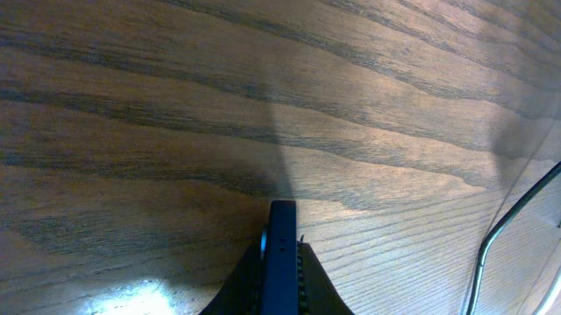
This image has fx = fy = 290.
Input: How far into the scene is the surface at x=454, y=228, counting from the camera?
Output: 17.1cm
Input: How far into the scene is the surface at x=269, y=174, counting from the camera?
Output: 8.8cm
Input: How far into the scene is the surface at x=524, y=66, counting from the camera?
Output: 14.4cm
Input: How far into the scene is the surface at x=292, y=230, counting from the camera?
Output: 7.4cm
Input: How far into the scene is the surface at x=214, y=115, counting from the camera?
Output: 7.3cm
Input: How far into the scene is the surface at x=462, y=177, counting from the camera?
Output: 15.3cm
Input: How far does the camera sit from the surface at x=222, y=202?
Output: 8.3cm
